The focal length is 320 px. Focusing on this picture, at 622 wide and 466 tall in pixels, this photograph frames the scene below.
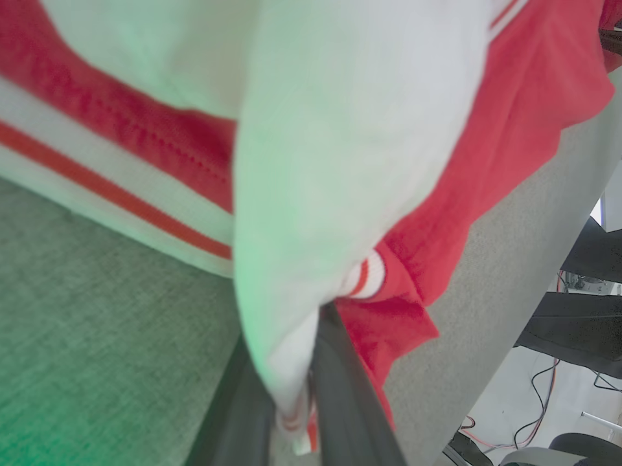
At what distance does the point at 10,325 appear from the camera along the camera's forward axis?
5.7 centimetres

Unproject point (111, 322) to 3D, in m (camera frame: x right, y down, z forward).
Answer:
(-0.045, 0.020, 0.069)

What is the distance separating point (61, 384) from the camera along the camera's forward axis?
2.48 inches

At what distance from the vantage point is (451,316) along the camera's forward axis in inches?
6.90

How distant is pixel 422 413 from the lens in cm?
17.0

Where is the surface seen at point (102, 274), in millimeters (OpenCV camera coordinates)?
(-46, 9, 67)

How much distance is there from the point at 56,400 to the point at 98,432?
0.042 feet

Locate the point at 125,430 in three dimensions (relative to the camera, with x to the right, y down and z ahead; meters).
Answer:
(-0.044, 0.047, 0.071)

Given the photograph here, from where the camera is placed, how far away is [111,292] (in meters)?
0.068

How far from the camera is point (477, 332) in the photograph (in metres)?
0.204

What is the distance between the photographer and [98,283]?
0.220 feet

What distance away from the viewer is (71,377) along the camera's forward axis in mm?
63

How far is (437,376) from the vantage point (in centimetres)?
17.7
